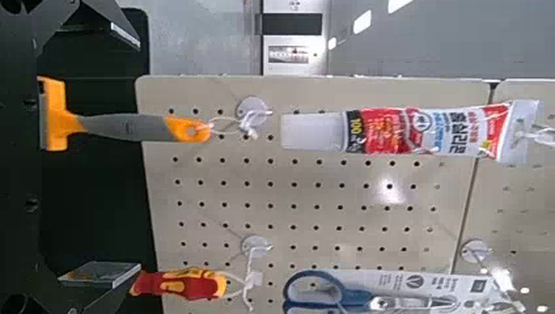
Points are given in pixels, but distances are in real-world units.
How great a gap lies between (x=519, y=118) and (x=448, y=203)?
147mm

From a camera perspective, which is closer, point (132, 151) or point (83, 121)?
point (83, 121)

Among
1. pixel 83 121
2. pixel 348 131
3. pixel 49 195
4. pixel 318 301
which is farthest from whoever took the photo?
pixel 49 195

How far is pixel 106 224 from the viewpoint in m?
0.382

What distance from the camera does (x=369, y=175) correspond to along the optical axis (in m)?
0.341

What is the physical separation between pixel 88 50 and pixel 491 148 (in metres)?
0.471

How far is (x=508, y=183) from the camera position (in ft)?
1.108

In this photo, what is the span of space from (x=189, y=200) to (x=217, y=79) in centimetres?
15.5

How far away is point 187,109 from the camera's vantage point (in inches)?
12.83

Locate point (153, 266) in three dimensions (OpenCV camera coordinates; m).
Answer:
(-0.176, 0.149, 0.397)

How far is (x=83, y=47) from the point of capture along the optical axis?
37.4cm

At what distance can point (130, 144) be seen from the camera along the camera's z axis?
0.353 metres

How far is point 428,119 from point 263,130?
173 millimetres

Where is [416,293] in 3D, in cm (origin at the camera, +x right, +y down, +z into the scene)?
(13.9, 13.5, 28.5)

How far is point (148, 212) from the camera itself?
1.233 ft

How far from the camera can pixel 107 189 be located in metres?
0.369

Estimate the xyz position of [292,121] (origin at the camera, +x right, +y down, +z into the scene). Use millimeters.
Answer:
(11, -32, 233)

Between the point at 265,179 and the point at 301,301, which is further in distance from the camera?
the point at 265,179

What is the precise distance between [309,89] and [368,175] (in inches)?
4.91

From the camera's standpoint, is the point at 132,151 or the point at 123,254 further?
the point at 123,254

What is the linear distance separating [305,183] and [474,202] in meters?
0.209

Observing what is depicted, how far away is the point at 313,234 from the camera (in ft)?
1.196

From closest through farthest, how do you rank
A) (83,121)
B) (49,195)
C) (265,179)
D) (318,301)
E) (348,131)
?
(348,131)
(83,121)
(318,301)
(265,179)
(49,195)
